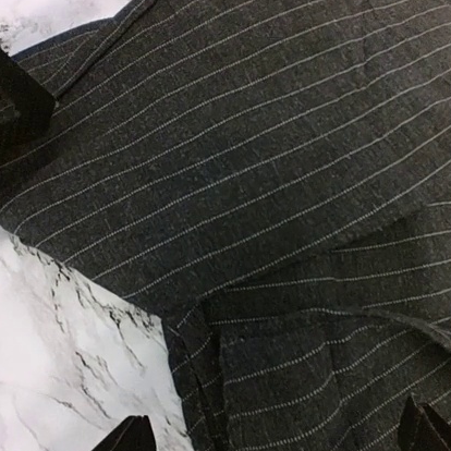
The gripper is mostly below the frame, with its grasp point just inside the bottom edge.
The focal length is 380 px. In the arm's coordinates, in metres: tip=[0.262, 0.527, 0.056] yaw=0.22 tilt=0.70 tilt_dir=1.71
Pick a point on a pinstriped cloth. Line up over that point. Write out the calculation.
Pinstriped cloth: pixel (355, 190)
Going straight down, the gripper lands at: (264, 420)
Error right in the image ≈ 0.034 m
Error up in the image ≈ 0.080 m
Image right, in the arm's axes = (cos(yaw), sin(yaw)) = (cos(0.22), sin(0.22)) = (0.976, 0.218)
Image up, in the arm's axes = (-sin(yaw), cos(yaw)) = (-0.218, 0.976)
Move = error right * image right + error up * image up = 0.034 * (0.976, 0.218) + 0.080 * (-0.218, 0.976) = (0.016, 0.085) m
New position = tip + move = (0.262, 0.527) + (0.016, 0.085) = (0.278, 0.612) m
Length of the move = sqrt(0.016^2 + 0.085^2) = 0.086 m
Already lined up (within 0.02 m)? 0.086 >= 0.02, so no
